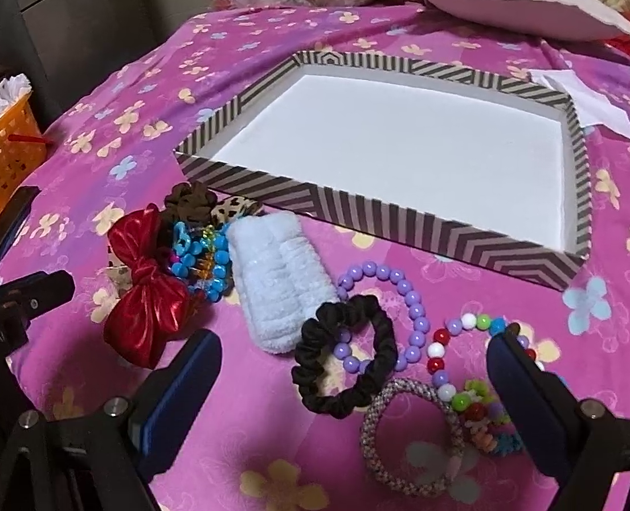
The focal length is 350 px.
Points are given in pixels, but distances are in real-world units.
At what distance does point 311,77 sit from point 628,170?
1.286 ft

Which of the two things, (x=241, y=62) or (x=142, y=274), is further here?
(x=241, y=62)

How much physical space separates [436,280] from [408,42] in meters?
0.425

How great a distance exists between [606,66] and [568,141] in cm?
29.8

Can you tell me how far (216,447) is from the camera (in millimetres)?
170

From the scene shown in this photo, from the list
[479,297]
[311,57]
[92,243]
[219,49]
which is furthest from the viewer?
[219,49]

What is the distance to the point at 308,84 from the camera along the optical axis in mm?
397

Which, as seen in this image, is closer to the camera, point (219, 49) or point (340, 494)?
point (340, 494)

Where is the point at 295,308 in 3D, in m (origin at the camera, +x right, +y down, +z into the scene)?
(-0.010, 0.027, 0.178)

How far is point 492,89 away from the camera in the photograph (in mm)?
307

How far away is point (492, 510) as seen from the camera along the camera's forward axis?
4.84 inches

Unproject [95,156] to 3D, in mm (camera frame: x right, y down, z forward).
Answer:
(-297, -125, 385)

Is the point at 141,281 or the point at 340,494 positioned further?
the point at 141,281

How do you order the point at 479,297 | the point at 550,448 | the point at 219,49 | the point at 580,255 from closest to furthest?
1. the point at 550,448
2. the point at 580,255
3. the point at 479,297
4. the point at 219,49

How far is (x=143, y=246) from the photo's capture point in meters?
0.215

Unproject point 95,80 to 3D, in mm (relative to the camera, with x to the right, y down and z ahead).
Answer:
(-889, -665, 1051)

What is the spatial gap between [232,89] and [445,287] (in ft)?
1.282

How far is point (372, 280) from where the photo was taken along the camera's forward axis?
22.0 cm

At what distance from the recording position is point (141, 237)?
8.53 inches

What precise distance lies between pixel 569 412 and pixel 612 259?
8.03 inches

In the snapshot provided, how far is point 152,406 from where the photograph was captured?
0.242 ft

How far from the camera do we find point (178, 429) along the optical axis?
8.0 cm

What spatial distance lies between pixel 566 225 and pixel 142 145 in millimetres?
456
